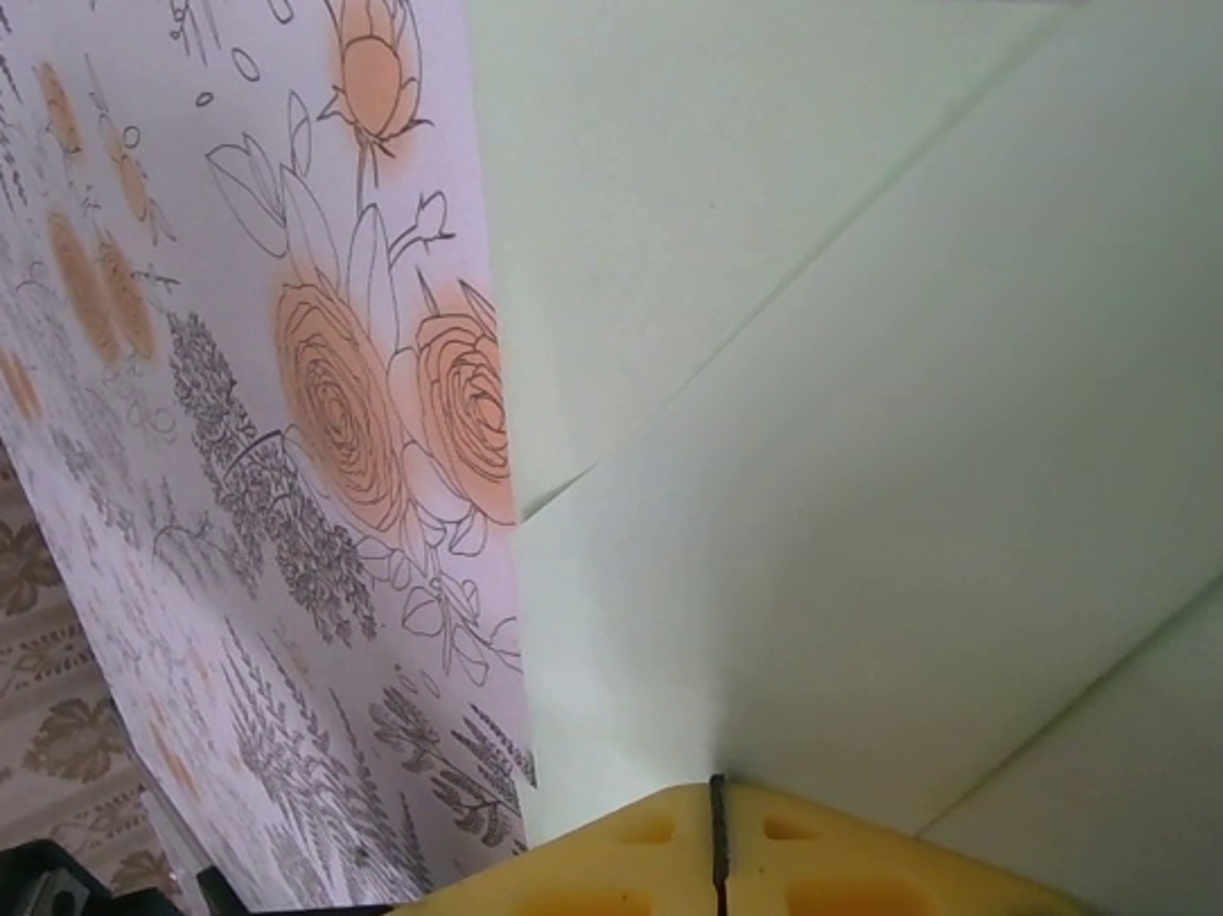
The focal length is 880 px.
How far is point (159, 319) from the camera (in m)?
0.185
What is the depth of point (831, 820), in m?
0.079
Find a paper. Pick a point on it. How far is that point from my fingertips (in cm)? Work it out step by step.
Where the fingertips would meet: at (721, 822), depth ≈ 9.3 cm
Paper: at (1127, 316), depth ≈ 4.9 cm
Ahead = object depth - fingertip depth = 4.9 - 9.3 = -4.4 cm
Right of the fingertips ≈ 2.2 cm
Down from the fingertips ≈ -4.5 cm
Distance = sqrt(ahead^2 + right^2 + down^2) = sqrt((-4.4)^2 + 2.2^2 + (-4.5)^2) = 6.7 cm
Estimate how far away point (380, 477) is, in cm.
13.0
